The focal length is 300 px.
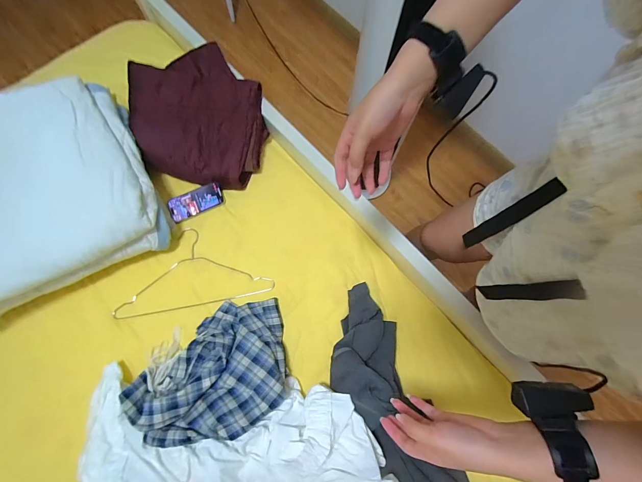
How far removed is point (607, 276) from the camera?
248mm

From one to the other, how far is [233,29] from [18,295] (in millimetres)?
1797

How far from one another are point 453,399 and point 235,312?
21.34 inches

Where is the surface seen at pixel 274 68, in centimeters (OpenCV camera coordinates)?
(-26.3, -97.9, 173.0)

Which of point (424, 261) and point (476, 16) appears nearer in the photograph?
point (476, 16)

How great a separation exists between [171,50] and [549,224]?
48.97 inches

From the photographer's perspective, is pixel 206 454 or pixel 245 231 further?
pixel 245 231

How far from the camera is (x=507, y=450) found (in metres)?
0.32

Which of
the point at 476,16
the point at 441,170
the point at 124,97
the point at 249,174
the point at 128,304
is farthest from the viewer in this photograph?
the point at 441,170

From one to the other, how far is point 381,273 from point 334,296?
13.6 centimetres

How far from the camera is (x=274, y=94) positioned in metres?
1.68

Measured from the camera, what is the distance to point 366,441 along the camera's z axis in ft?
1.99

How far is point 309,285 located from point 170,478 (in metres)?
0.48

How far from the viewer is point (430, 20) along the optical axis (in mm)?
329

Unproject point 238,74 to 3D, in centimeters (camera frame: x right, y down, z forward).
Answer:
(-23.8, -48.1, 88.0)

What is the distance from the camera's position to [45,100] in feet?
2.20

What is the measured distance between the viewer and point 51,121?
2.177 ft

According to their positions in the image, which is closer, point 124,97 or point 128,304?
point 128,304

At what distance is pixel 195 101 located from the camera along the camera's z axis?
821mm

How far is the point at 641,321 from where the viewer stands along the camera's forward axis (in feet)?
0.71

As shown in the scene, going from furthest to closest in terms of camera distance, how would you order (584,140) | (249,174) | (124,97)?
(124,97), (249,174), (584,140)

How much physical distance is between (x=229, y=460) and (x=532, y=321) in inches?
24.61

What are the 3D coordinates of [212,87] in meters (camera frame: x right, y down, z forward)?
(-0.299, -0.423, 0.840)
